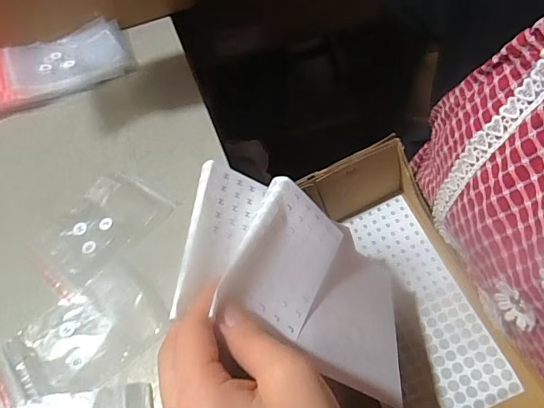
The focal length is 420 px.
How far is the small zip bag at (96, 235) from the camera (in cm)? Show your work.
Opposite edges: (44, 277), (151, 188)
Actual size ≈ 10.7 cm
Size in pixels = √((151 - 44)² + (277 - 188)²) = 139 px
Distance = focal length · actual size / size in pixels = 420 · 10.7 / 139 = 32.3 cm
